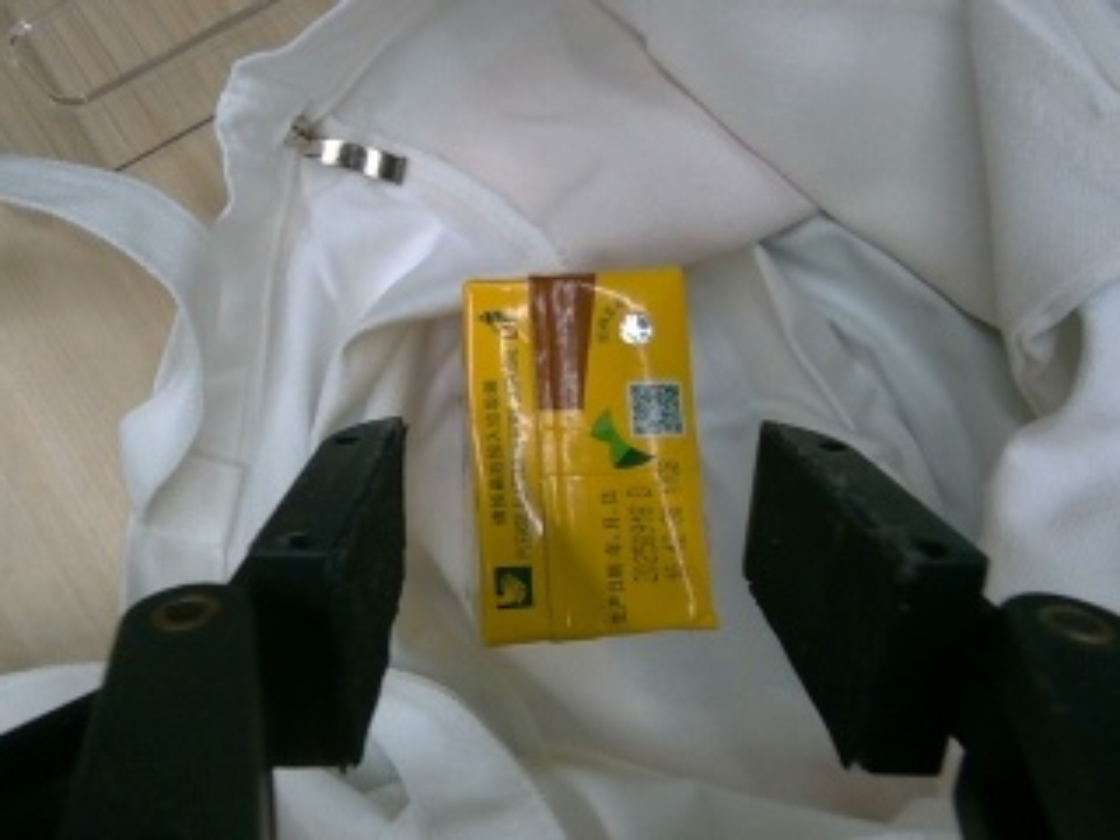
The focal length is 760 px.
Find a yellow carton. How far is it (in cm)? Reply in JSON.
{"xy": [593, 554], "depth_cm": 12.6}
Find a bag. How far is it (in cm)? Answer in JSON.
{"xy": [932, 176], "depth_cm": 18.7}
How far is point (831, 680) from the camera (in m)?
0.081
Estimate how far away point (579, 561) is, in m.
0.125
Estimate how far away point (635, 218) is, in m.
0.200
